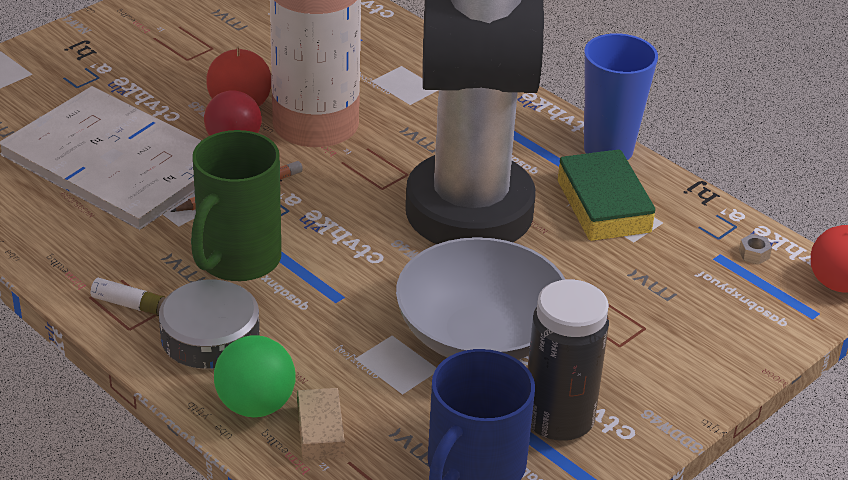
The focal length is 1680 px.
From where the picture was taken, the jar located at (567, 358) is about 1.3 metres away.
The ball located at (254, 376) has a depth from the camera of 1.3 metres.
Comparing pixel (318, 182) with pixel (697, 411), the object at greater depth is pixel (318, 182).
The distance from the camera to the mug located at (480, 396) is 1.4 metres.
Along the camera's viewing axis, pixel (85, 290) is 1.5 metres out.
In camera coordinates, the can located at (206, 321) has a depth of 1.4 metres.
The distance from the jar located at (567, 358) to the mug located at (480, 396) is 0.1 metres.
